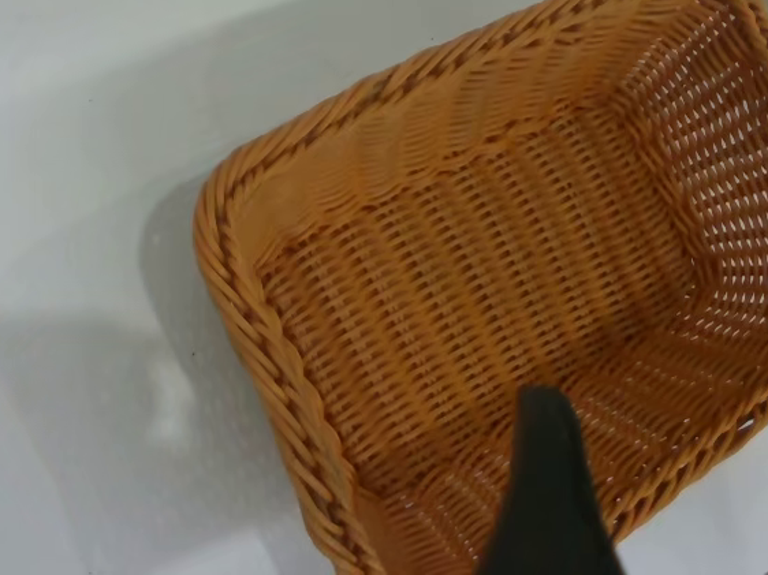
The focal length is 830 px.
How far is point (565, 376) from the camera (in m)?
0.422
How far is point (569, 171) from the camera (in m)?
0.438
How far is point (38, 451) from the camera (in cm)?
33.5
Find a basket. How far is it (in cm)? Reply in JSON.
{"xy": [580, 200], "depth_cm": 43.6}
